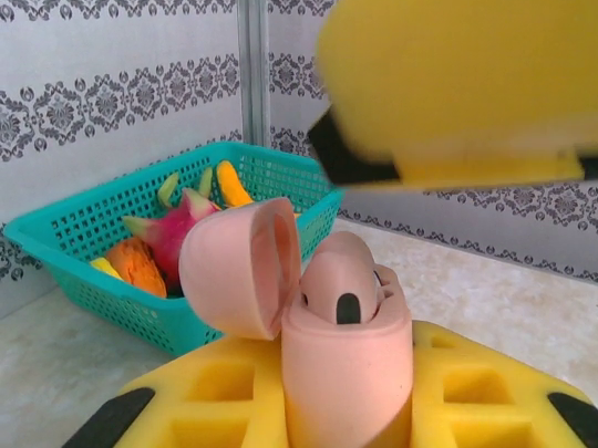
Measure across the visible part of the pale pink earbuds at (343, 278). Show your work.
Actual size ≈ 1.1 cm
Edge pixels: (301, 278), (375, 278)
Apparent size = 375 - 301 = 74 px
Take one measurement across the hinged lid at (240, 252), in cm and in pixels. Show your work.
Actual size ≈ 2.0 cm
Edge pixels: (240, 207), (240, 336)
Apparent size = 336 - 207 = 129 px
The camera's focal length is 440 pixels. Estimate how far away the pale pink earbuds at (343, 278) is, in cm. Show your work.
Depth = focal length · actual size / apparent size = 440 · 1.1 / 74 = 6.5 cm
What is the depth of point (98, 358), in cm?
42.8
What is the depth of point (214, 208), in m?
0.50
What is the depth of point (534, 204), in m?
0.65
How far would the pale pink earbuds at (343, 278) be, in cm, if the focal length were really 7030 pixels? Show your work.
Depth = focal length · actual size / apparent size = 7030 · 1.1 / 74 = 104.5 cm
